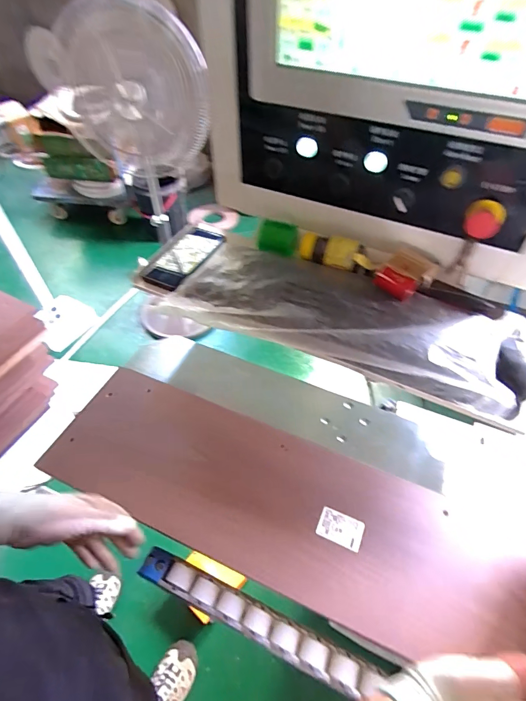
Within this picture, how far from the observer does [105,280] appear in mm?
2316

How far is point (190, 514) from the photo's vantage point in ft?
1.68

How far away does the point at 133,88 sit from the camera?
1170 mm

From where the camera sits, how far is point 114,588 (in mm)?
1211

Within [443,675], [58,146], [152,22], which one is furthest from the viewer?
[58,146]

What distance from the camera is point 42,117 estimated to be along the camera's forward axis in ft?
6.76

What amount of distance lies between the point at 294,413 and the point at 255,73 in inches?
20.55

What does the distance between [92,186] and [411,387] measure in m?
2.48

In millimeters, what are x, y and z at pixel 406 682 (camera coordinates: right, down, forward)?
(152, 353, 374)

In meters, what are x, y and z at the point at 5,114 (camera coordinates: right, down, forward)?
(-1.456, -1.327, 2.201)

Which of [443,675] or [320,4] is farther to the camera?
[320,4]

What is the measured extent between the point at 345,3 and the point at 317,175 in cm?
20.0

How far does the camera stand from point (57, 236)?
249.9 centimetres

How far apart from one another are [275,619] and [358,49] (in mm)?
757

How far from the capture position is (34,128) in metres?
2.09

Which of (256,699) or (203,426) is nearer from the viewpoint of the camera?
(203,426)

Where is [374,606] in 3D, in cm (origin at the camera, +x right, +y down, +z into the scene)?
(13.7, 31.6, 44.1)

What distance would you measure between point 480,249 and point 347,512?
43.8 cm

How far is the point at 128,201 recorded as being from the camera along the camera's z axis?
2.40 m

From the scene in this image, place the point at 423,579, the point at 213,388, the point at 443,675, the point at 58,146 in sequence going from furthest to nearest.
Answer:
the point at 58,146 → the point at 213,388 → the point at 423,579 → the point at 443,675

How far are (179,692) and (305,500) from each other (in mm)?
1015

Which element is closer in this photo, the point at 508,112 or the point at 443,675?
the point at 443,675

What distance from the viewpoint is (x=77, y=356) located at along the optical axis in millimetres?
1779
